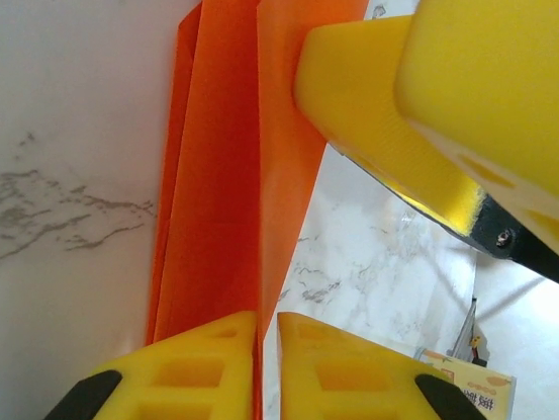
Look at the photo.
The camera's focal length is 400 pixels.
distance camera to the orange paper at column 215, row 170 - 8.5 centimetres
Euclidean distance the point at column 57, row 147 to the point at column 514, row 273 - 64.5 centimetres
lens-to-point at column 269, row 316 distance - 10.7 centimetres
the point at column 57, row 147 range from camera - 5.8 centimetres
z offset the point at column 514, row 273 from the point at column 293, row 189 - 47.2 centimetres
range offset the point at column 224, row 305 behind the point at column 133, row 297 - 2.1 centimetres
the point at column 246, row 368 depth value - 6.6 centimetres
